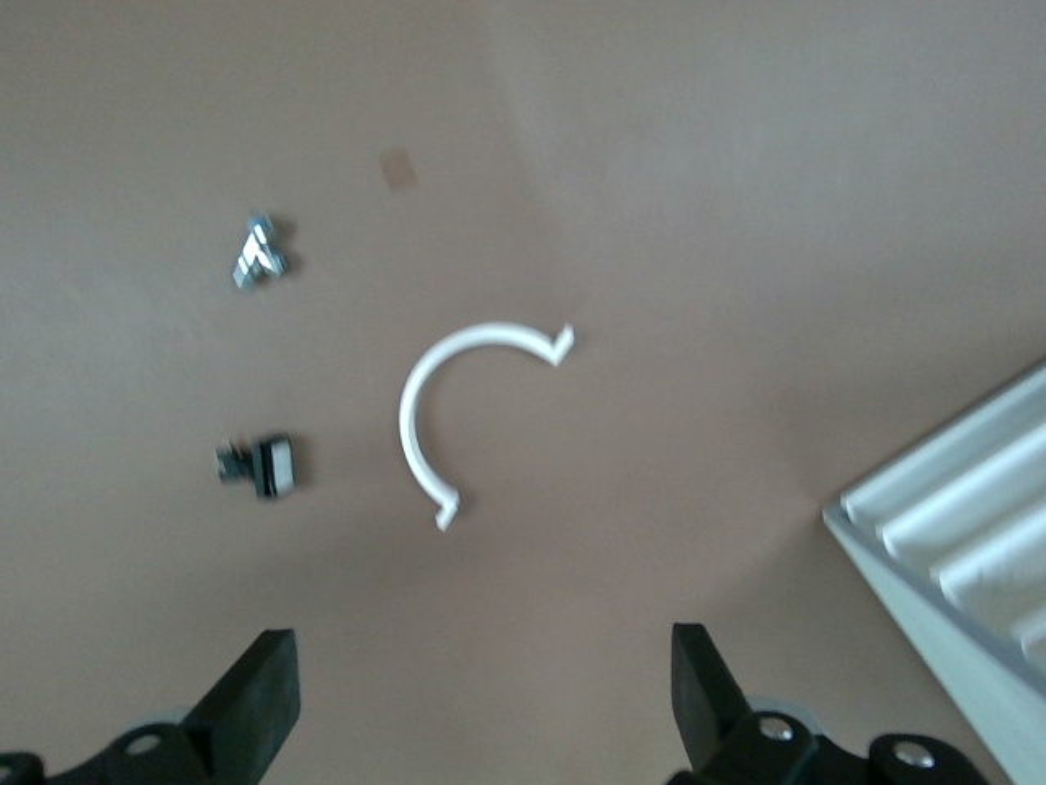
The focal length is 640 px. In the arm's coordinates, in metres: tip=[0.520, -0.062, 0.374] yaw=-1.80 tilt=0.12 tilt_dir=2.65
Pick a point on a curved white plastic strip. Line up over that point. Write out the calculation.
Curved white plastic strip: pixel (496, 334)
Spot straight below the gripper: (529, 383)
Gap right in the picture ≈ -0.026 m
Gap up in the picture ≈ 0.042 m
Picture right, in the arm's axes = (cos(yaw), sin(yaw)) = (cos(-1.80), sin(-1.80)) = (-0.227, -0.974)
Picture up, in the arm's axes = (-sin(yaw), cos(yaw)) = (0.974, -0.227)
Move = gap right * picture right + gap up * picture up = -0.026 * (-0.227, -0.974) + 0.042 * (0.974, -0.227) = (0.047, 0.016) m
Target = tip + move = (0.520, -0.062) + (0.047, 0.016) = (0.567, -0.046) m
Length of the move = sqrt(0.047^2 + 0.016^2) = 0.050 m
Already lined up (within 0.02 m)? 0.050 >= 0.02, so no
